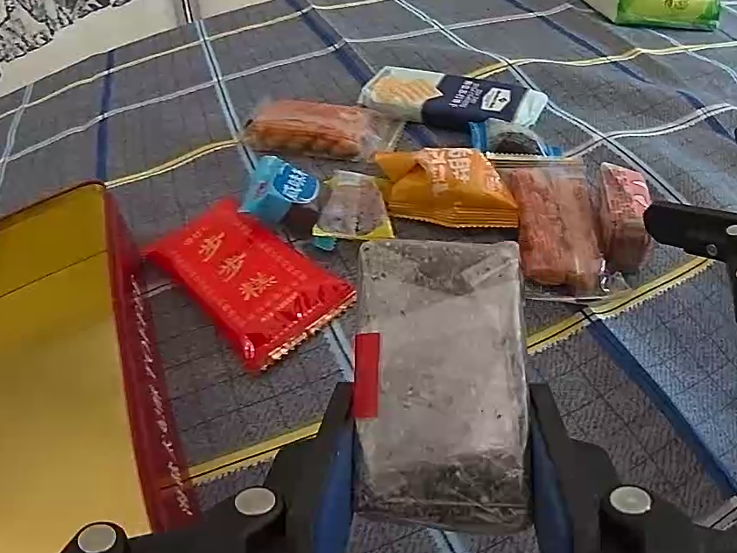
the orange packet at (440, 187) broader than 0.02 metres
A. Yes
B. No
A. Yes
What depth does the camera see the red packet at (265, 297) at?
A. 0.393 metres
B. 0.086 metres
C. 0.142 metres
D. 0.237 metres
D. 0.237 metres
Tell me the distance between the camera and the orange packet at (440, 187).
A. 0.570 metres
B. 0.267 metres
C. 0.832 metres
D. 0.390 metres
B. 0.267 metres
Give me the longest visible dimension of the orange packet at (440, 187).
A. 0.062 metres
B. 0.039 metres
A. 0.062 metres
Please estimate how far the orange packet at (440, 187) lies from the red packet at (265, 297).
A. 0.158 metres
B. 0.101 metres
B. 0.101 metres
